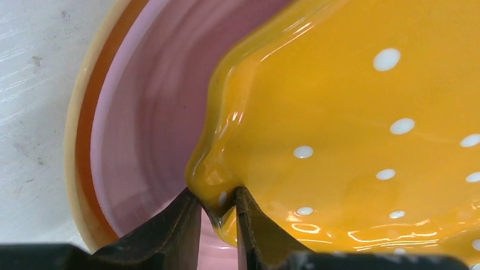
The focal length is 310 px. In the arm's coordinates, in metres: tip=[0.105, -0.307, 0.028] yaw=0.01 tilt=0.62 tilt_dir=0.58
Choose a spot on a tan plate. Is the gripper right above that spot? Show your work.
Tan plate: at (98, 234)
Going straight down, the gripper lands at: (218, 191)
Error right in the image ~ -0.056 m
Error up in the image ~ -0.014 m
Image right, in the arm's axes = (cos(yaw), sin(yaw)) = (cos(0.01), sin(0.01)) = (1.000, 0.010)
Image up, in the arm's axes = (-sin(yaw), cos(yaw)) = (-0.010, 1.000)
Move = error right * image right + error up * image up = -0.056 * (1.000, 0.010) + (-0.014) * (-0.010, 1.000) = (-0.056, -0.015) m
Target = tip + move = (0.105, -0.307) + (-0.056, -0.015) = (0.049, -0.322) m
Distance to move = sqrt((-0.056)**2 + (-0.015)**2) = 0.058 m
Lined up (within 0.02 m)? 0.058 >= 0.02, so no
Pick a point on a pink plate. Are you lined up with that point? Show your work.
Pink plate: at (198, 16)
Going straight down, the gripper lands at: (218, 191)
Error right in the image ~ -0.004 m
Error up in the image ~ 0.077 m
Image right, in the arm's axes = (cos(yaw), sin(yaw)) = (cos(0.01), sin(0.01)) = (1.000, 0.010)
Image up, in the arm's axes = (-sin(yaw), cos(yaw)) = (-0.010, 1.000)
Move = error right * image right + error up * image up = -0.004 * (1.000, 0.010) + 0.077 * (-0.010, 1.000) = (-0.005, 0.077) m
Target = tip + move = (0.105, -0.307) + (-0.005, 0.077) = (0.100, -0.230) m
Distance to move = sqrt((-0.005)**2 + 0.077**2) = 0.077 m
Lined up (within 0.02 m)? 0.077 >= 0.02, so no
